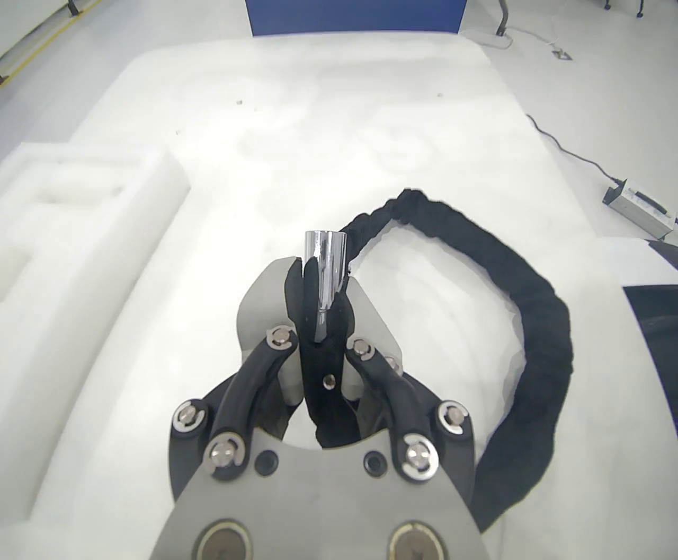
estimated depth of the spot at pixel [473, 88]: 13 inches
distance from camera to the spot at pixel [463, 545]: 2 inches
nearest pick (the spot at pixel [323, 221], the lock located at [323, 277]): The lock located at [323, 277]
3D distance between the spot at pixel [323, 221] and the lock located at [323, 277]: 5 inches
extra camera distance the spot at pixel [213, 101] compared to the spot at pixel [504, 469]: 8 inches
